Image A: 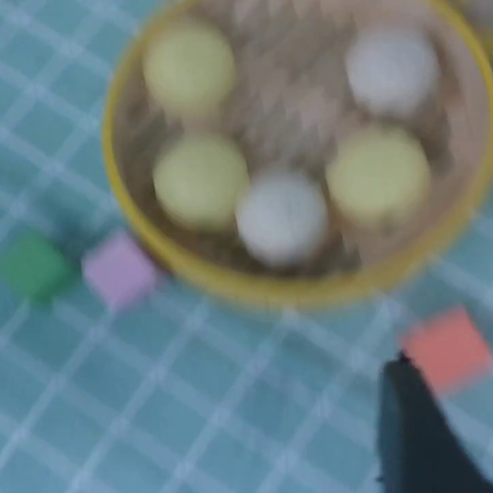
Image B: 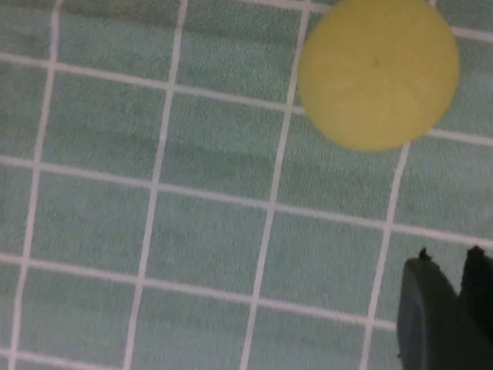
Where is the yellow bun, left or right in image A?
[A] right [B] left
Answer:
A
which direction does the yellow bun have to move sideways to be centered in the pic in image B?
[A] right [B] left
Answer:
B
